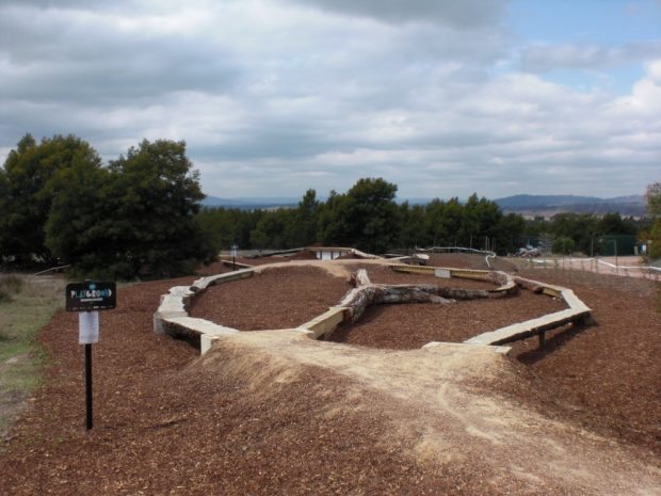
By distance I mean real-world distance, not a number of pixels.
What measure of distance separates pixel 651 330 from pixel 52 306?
11.9 metres

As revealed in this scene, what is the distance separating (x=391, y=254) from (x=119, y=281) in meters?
18.7

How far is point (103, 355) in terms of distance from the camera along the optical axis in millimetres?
8445

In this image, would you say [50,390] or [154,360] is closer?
[50,390]

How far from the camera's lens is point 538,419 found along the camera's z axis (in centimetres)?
495

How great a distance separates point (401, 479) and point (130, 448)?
232cm

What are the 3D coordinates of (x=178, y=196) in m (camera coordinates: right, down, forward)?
(-6.28, -2.12, 25.67)

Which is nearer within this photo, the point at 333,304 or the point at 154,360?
the point at 154,360

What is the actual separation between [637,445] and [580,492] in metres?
1.50

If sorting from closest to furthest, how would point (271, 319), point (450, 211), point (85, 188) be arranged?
point (271, 319) < point (85, 188) < point (450, 211)

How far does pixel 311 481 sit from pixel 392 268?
19365 mm

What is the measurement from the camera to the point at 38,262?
1341 inches

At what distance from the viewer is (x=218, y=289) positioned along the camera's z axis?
16547 mm

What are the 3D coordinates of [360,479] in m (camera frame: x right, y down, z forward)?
(0.19, 1.46, 3.93)

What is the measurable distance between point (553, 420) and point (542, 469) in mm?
1193

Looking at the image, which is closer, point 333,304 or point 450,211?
point 333,304

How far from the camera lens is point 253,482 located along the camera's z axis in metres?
4.10

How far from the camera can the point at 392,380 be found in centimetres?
579

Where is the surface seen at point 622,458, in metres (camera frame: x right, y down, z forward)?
(2.01, 1.45, 4.28)

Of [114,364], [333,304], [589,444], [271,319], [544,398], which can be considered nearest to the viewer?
[589,444]

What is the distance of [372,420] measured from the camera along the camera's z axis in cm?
470

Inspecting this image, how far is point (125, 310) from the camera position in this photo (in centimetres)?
1257

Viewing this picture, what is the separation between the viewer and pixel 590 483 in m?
3.73
